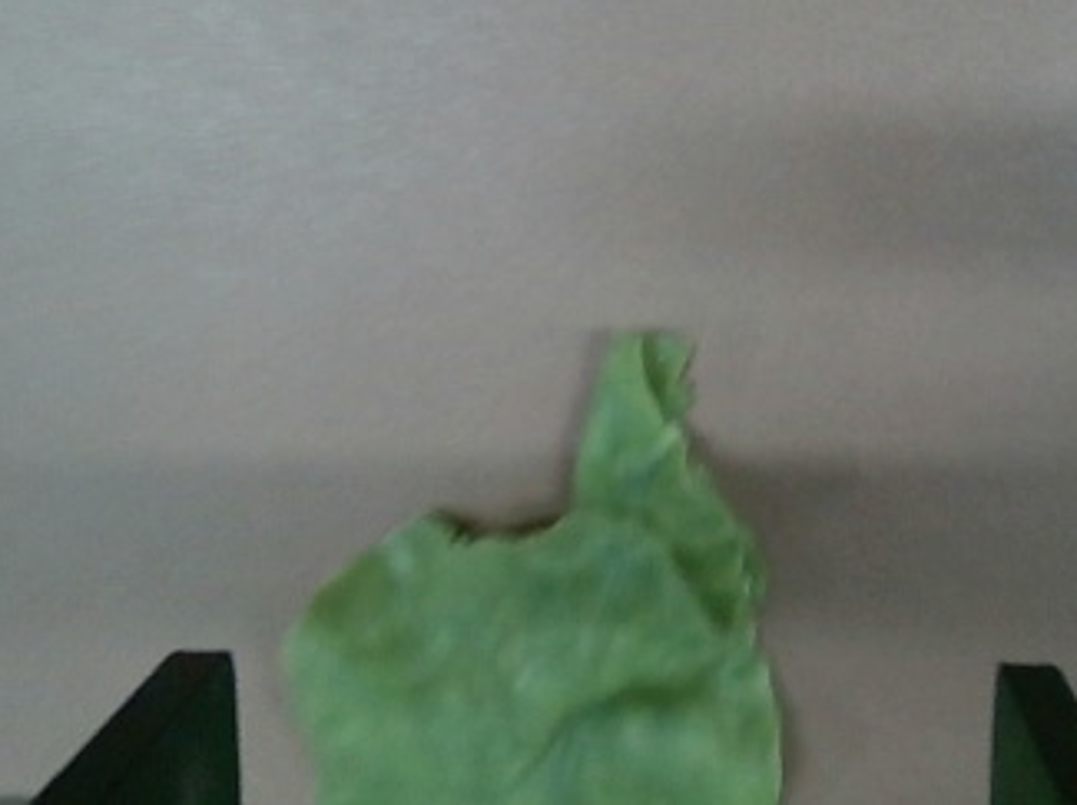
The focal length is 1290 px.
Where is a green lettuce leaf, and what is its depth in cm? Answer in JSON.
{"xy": [541, 723], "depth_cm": 26.9}
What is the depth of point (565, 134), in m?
0.266
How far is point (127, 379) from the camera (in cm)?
26.9
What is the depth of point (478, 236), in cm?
26.7
